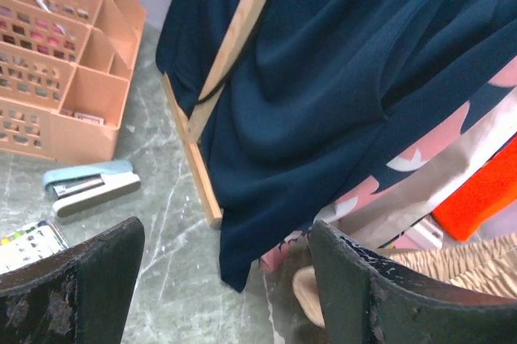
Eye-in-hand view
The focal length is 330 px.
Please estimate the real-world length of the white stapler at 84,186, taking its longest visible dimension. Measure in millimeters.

roughly 92 millimeters

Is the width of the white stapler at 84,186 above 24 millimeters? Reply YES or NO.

YES

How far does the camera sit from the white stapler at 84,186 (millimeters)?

roughly 383 millimeters

